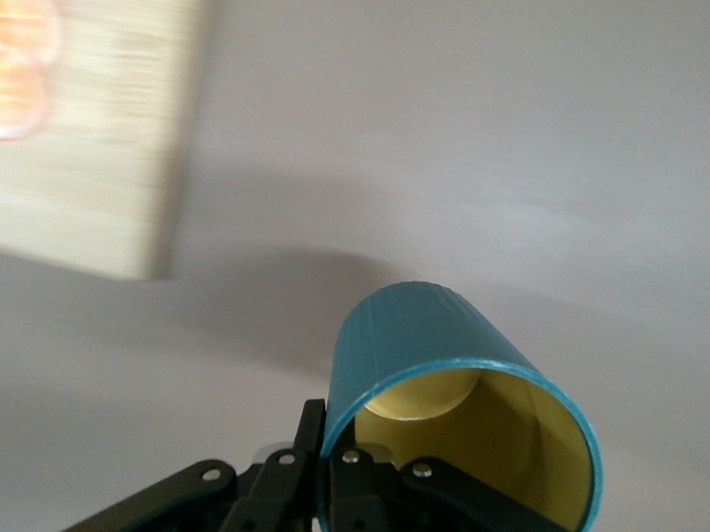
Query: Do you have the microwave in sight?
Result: No
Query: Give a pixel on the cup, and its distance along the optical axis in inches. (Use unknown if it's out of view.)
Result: x=462, y=388, 8.3 in
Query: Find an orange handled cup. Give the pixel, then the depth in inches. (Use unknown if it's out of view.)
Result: unknown
